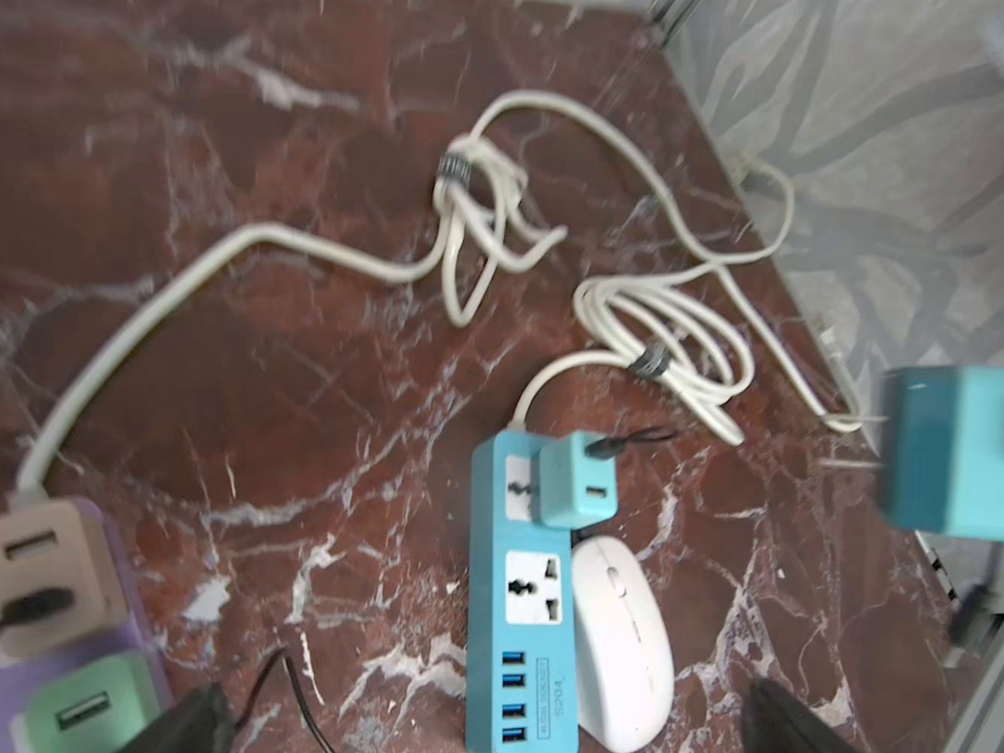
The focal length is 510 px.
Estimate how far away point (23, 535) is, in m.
0.15
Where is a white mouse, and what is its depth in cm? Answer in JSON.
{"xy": [626, 664], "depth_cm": 27.6}
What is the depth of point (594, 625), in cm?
27.8
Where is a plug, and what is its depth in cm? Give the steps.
Pixel: (42, 548)
Edges: (23, 507), (68, 643)
Span in the image = sqrt((68 - 23)^2 + (643 - 507)^2) = 143 px
True span: about 4.1 cm
Depth = focal length * true span / span in the image = 510 * 4.1 / 143 = 14.6 cm
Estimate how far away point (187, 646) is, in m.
0.23
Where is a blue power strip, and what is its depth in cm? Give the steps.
Pixel: (520, 589)
Edges: (470, 602), (572, 602)
Span in the image = 572 - 470 = 102 px
True span: about 5.5 cm
Depth = focal length * true span / span in the image = 510 * 5.5 / 102 = 27.5 cm
